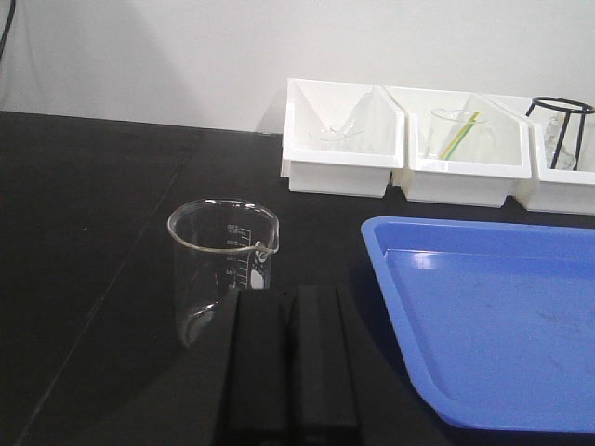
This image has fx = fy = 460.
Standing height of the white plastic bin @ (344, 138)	10.5 centimeters
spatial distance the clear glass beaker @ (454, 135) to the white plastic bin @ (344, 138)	15.1 centimeters
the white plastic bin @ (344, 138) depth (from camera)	64.8 centimeters
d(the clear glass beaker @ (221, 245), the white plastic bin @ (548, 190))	45.5 centimeters
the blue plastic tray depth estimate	39.1 centimeters
